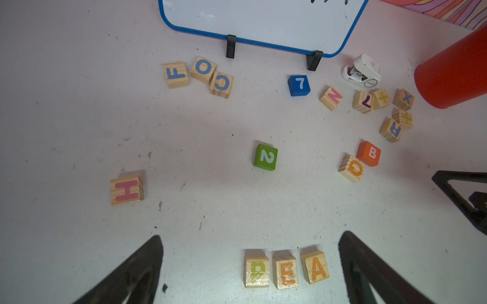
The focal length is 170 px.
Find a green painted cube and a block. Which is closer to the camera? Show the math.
Green painted cube: pixel (266, 154), depth ≈ 24.4 cm
Block: pixel (125, 187), depth ≈ 20.0 cm
Comparison: 20.0 < 24.4
Answer: block
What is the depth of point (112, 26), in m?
0.26
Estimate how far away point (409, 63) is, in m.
0.38
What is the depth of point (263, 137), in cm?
26.6
